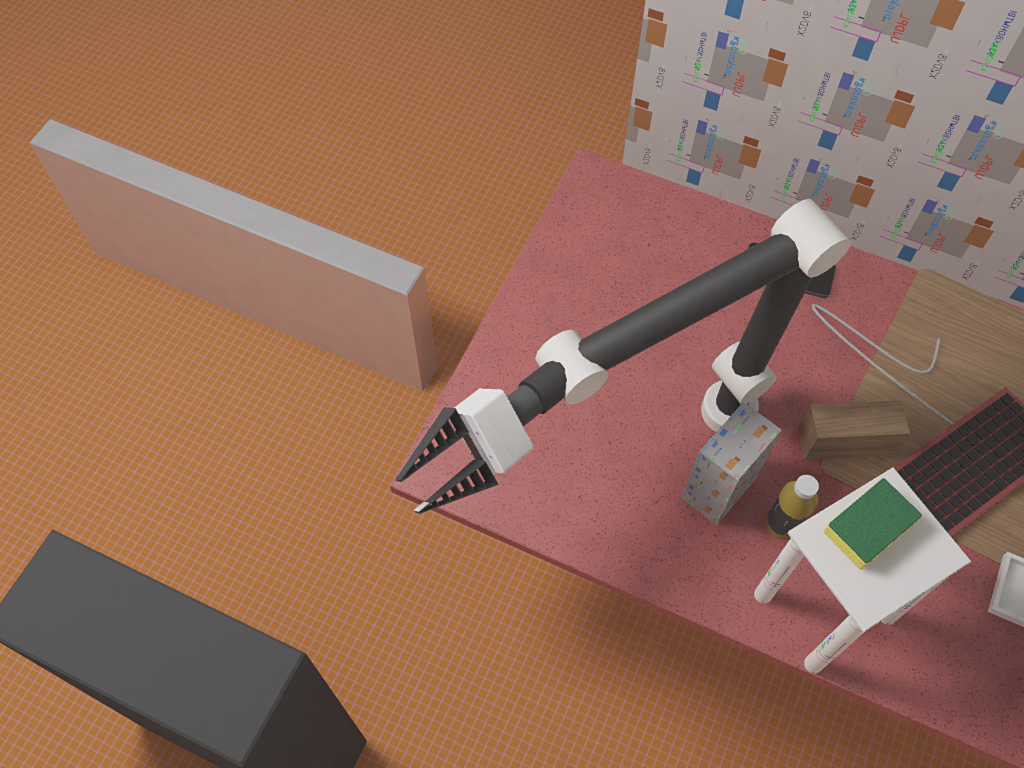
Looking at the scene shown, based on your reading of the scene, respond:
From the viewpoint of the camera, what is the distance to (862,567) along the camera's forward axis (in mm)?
1276

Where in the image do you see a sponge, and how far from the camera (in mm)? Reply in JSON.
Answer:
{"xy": [872, 523], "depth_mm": 1281}

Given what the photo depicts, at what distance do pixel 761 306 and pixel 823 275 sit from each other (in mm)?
439

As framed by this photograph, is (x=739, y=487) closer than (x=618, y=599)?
Yes

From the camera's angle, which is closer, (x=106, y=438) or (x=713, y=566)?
(x=713, y=566)

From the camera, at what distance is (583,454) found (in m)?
1.636

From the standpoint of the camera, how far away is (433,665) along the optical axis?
7.036ft

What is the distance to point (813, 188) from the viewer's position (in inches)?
87.36

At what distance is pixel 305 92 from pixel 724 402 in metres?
1.728

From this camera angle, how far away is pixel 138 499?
2311 millimetres

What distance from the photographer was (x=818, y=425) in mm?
1568

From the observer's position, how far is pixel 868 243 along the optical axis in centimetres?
228.3

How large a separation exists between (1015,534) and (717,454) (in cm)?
49.8

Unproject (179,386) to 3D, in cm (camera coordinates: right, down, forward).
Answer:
(-76.2, 0.6, 244.0)

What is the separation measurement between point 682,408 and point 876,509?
17.17 inches

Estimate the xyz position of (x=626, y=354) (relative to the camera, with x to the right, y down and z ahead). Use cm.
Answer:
(14.1, -3.6, 131.1)

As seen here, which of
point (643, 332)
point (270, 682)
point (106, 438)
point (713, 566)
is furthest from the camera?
point (106, 438)

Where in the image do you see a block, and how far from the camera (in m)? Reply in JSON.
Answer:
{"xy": [853, 430], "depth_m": 1.564}

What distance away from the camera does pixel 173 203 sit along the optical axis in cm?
218.5
